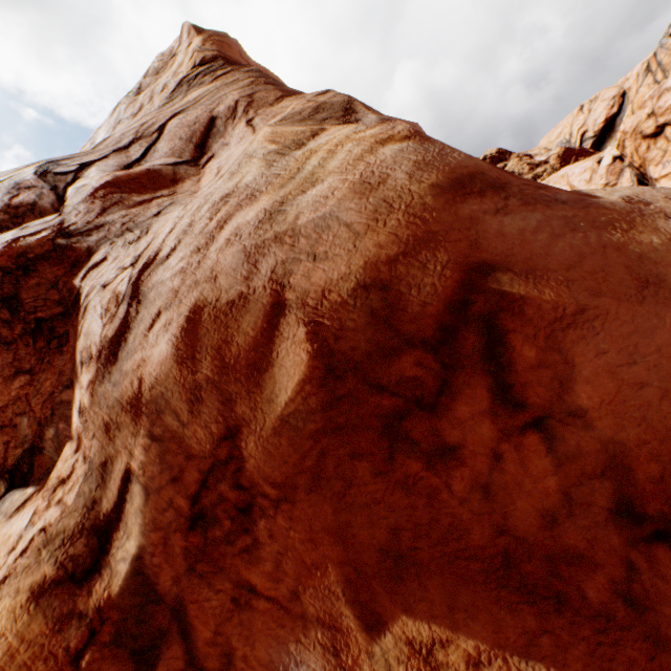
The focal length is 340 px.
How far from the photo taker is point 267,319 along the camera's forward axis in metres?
4.05

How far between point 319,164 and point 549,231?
3.05 m

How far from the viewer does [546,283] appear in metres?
3.17

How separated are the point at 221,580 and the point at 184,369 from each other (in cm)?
277

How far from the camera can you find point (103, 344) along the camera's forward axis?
5.64m

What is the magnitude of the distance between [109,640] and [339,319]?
5.15 meters

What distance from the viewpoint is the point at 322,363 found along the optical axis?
371cm

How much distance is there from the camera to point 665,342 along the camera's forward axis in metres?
3.01

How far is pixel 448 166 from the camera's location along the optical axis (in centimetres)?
395

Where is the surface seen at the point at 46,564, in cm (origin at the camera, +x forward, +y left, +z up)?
(492, 424, -336)

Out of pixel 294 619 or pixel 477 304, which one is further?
pixel 294 619

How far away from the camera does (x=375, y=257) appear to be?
355 cm

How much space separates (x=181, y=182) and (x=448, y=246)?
26.1ft

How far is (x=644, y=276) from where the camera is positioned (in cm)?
315

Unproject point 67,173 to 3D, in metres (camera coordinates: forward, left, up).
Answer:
(9.71, 7.75, 4.69)

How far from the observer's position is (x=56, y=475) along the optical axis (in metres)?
5.87

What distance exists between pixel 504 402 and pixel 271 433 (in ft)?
8.47

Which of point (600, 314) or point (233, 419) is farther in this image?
point (233, 419)

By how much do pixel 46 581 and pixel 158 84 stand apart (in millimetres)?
16535

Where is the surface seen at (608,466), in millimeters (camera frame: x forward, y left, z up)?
(3176, -2585, -1236)

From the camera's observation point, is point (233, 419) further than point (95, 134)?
No

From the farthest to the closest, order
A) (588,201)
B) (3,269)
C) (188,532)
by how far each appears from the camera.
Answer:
(3,269), (188,532), (588,201)

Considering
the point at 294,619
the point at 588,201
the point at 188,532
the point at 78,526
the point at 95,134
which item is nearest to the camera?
the point at 588,201
